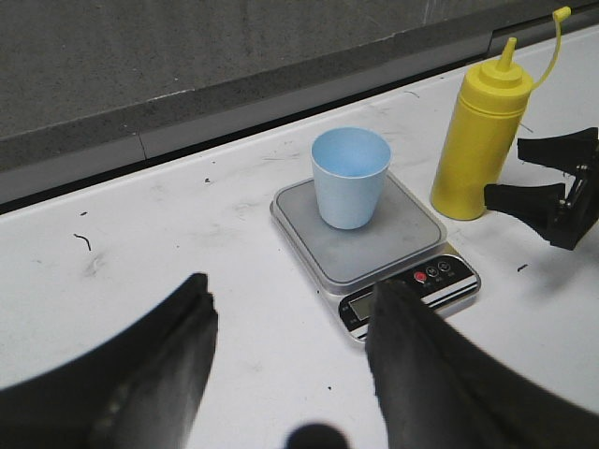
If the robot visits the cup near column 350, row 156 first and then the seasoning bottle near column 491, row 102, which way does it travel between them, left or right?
right
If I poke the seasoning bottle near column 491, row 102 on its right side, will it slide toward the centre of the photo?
yes
